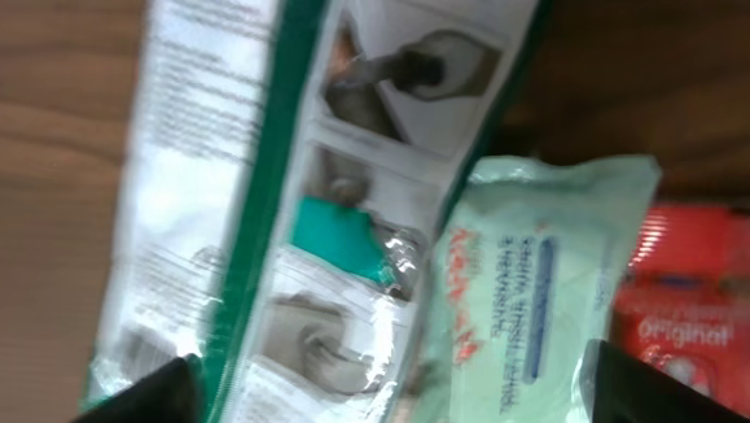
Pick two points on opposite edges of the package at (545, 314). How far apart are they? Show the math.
Actual span ≈ 5.8 cm
Endpoints: (433, 291), (608, 328)
Apparent span = √((608 − 433)² + (328 − 291)²) = 179 px
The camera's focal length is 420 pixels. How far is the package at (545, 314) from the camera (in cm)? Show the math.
Distance from the camera = focal length × actual span / apparent span = 420 × 5.8 / 179 = 13.6 cm
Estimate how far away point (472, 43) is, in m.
0.120
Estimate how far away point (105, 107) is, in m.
0.166
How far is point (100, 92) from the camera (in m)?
0.165
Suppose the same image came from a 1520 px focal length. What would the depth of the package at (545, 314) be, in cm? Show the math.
Distance from the camera = focal length × actual span / apparent span = 1520 × 5.8 / 179 = 49.3 cm
